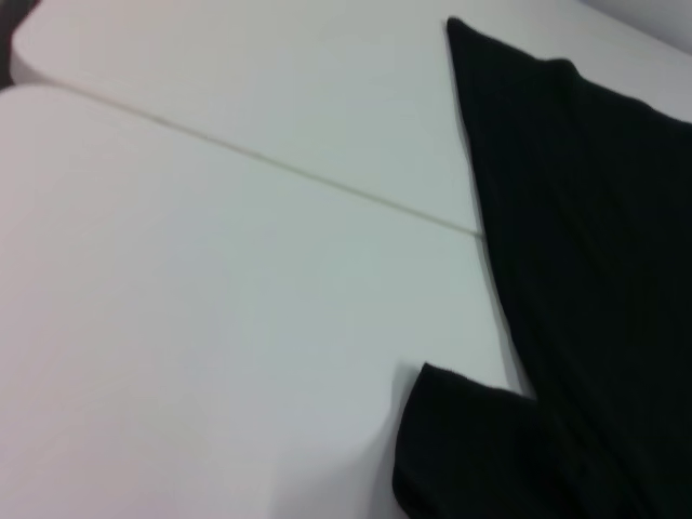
> What's the depth of pixel (604, 357) in this frame?
A. 8 inches
B. 14 inches
B. 14 inches
> Is pixel (651, 257) or pixel (36, 254) the nearer one?
A. pixel (651, 257)
B. pixel (36, 254)
B. pixel (36, 254)
> From this vantage point, how far off is pixel (142, 231)?
A. 3 inches
B. 12 inches
C. 1 inch
D. 5 inches
B. 12 inches
> How far back from the lens is pixel (477, 251)?
A. 15 inches
B. 23 inches
C. 10 inches
A. 15 inches
> Estimate depth: pixel (503, 403).
A. 7 inches
B. 12 inches
B. 12 inches
> I want to know how far pixel (642, 227) is from the camera.
A. 19 inches
B. 41 inches
A. 19 inches
